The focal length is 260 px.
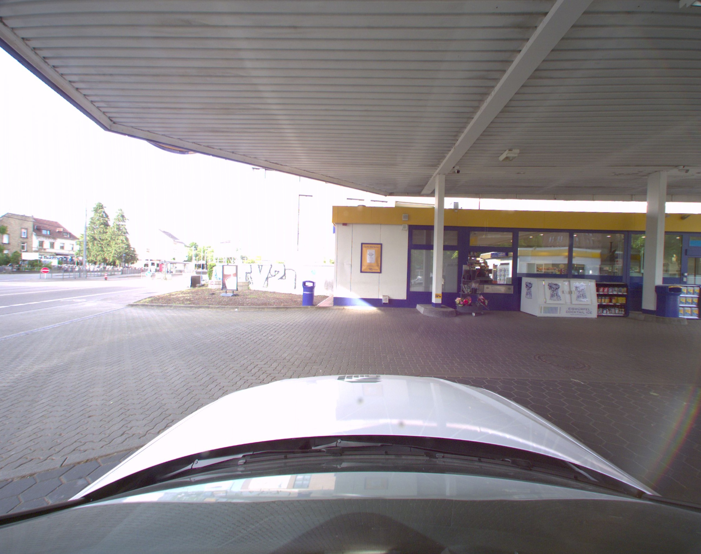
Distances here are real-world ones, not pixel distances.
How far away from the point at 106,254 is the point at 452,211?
80967 mm

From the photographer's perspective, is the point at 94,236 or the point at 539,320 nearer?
the point at 539,320

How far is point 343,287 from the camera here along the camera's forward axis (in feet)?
31.0

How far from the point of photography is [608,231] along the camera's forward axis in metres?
9.10

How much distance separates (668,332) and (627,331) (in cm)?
94

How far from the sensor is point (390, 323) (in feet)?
23.3

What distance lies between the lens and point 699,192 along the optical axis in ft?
32.9

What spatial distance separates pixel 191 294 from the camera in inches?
534

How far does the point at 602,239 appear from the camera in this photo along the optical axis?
11072mm

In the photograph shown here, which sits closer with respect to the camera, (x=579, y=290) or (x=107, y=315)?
(x=579, y=290)

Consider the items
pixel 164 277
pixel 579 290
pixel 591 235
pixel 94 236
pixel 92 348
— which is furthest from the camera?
pixel 94 236

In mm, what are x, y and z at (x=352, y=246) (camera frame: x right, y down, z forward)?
(-108, -1010, 9364)

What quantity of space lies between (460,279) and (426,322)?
9.76 ft

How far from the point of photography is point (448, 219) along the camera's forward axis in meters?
9.17

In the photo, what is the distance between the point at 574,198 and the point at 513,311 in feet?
18.8

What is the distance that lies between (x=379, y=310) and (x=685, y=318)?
988 cm

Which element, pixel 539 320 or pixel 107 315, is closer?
pixel 539 320

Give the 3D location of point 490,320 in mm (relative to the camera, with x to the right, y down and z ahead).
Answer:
(3798, 1266, 7382)

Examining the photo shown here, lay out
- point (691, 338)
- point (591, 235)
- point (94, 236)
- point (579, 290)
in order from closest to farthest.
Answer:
point (691, 338) < point (579, 290) < point (591, 235) < point (94, 236)

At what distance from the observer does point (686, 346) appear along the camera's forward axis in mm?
5493

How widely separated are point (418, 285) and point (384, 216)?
268 centimetres

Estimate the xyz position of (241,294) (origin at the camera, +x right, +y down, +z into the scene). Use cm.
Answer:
(-603, 102, 1392)

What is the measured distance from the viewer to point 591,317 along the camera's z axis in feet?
26.9
